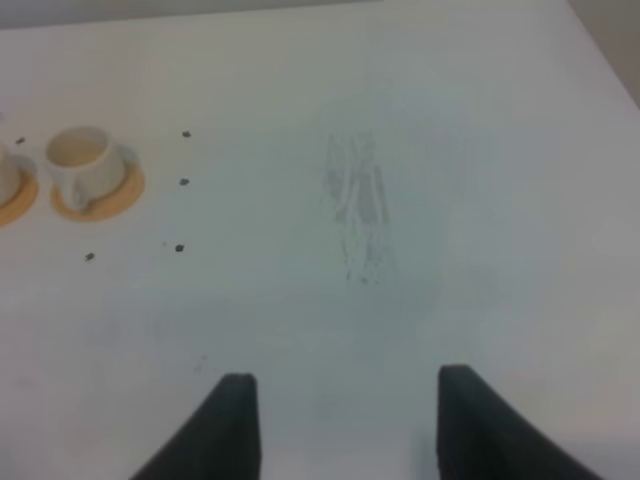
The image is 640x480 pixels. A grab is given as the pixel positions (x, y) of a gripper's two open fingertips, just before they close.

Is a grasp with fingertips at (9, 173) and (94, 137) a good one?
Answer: No

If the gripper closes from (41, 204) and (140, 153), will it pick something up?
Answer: Yes

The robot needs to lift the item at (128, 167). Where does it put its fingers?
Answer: [[42, 192], [137, 158]]

